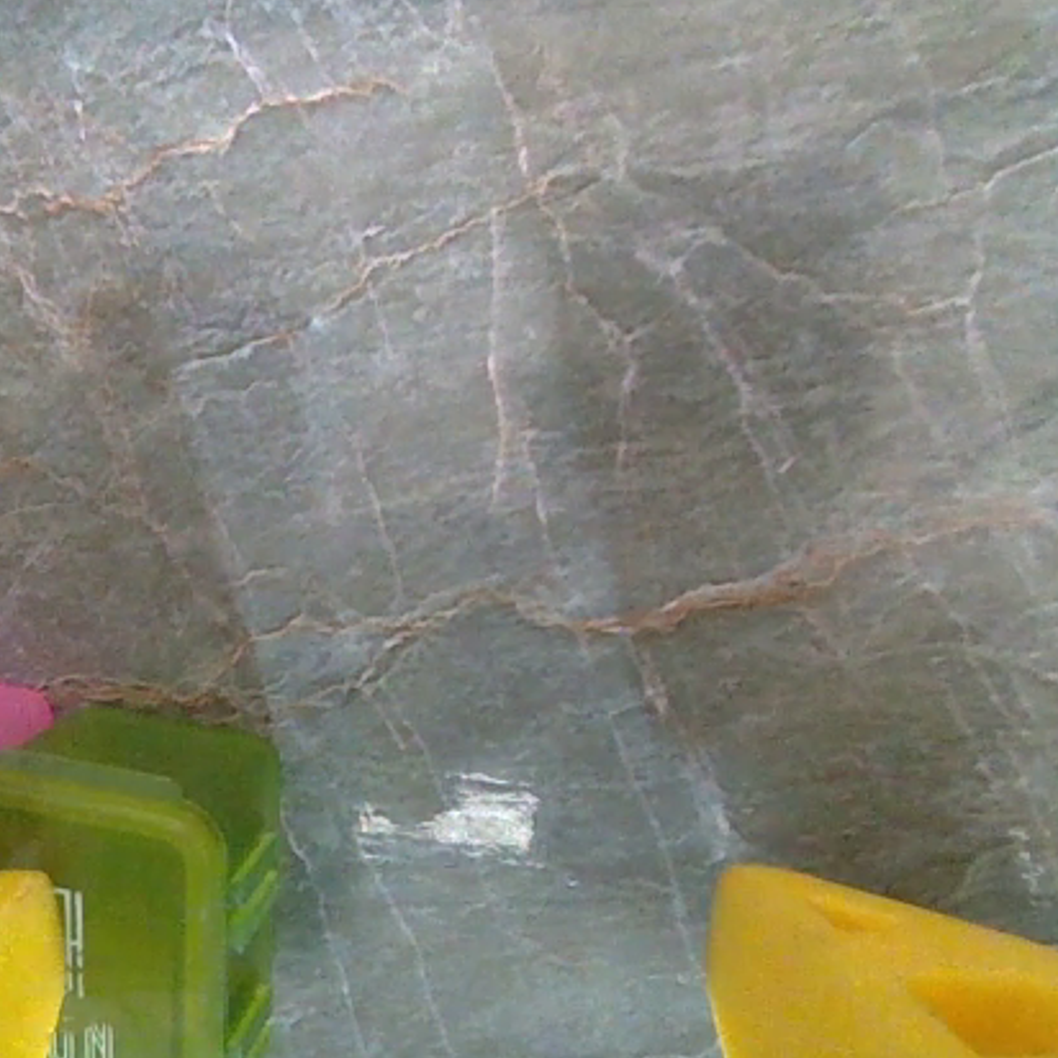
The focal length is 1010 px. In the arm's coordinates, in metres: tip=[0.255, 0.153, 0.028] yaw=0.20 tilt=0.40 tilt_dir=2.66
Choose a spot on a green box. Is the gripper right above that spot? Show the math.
Green box: at (104, 943)
Where the gripper would land: (430, 837)
Offset right in the picture ≈ -0.024 m
Offset up in the picture ≈ -0.002 m
Picture right, in the arm's axes = (cos(yaw), sin(yaw)) = (cos(0.20), sin(0.20)) = (0.980, 0.199)
Picture up, in the arm's axes = (-sin(yaw), cos(yaw)) = (-0.199, 0.980)
Move = offset right × picture right + offset up × picture up = -0.024 × (0.980, 0.199) + (-0.002) × (-0.199, 0.980) = (-0.023, -0.007) m
Goal = tip + move = (0.255, 0.153) + (-0.023, -0.007) = (0.232, 0.146) m
Distance to move = √((-0.023)² + (-0.007)²) = 0.024 m
Lined up (within 0.02 m)? 0.024 ≥ 0.02, so no
